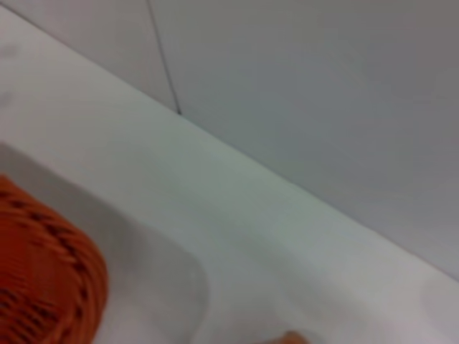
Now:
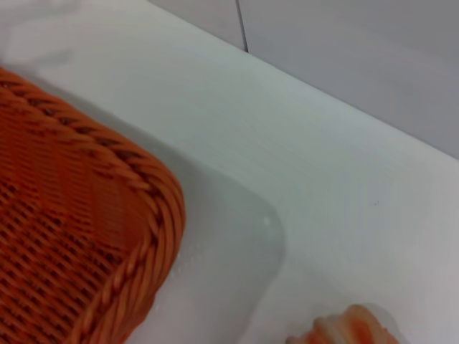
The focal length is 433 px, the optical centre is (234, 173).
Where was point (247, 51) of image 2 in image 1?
[179, 113]
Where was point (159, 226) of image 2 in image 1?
[83, 298]
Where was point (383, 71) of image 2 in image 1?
[291, 143]
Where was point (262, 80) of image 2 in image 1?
[193, 140]
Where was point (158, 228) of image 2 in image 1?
[83, 300]
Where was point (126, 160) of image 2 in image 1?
[56, 234]
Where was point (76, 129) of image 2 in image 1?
[11, 203]
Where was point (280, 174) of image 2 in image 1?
[206, 229]
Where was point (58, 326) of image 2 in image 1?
out of view
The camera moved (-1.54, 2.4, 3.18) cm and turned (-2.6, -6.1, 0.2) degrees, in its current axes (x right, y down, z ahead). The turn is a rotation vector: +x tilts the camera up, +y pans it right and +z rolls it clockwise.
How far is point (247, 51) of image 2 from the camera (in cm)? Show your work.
Same point in image 1: (179, 113)
Lens distortion: small
With the camera's turn undone = (179, 113) rotated by (2.6, 6.1, -0.2) degrees = (225, 93)
Parallax in y = 93 − 51 = 42 px
Pixels from centre = 93 − 173 = -80 px
Depth = (focal length × move down − pixels from centre × move ahead) ÷ parallax = (433 × 2.4 − (-80) × 3.18) ÷ 42 = (1039.2 − (-254.4)) ÷ 42 = 1293.6 ÷ 42 = 30.8 cm
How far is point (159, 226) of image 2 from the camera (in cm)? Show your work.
Same point in image 1: (83, 298)
Lens distortion: small
With the camera's turn undone = (83, 298) rotated by (2.6, 6.1, -0.2) degrees = (135, 274)
Parallax in y = 274 − 226 = 48 px
Pixels from centre = 274 − 173 = 101 px
Depth = (focal length × move down − pixels from centre × move ahead) ÷ parallax = (433 × 2.4 − 101 × 3.18) ÷ 48 = (1039.2 − 321.18) ÷ 48 = 718.02 ÷ 48 = 15.0 cm
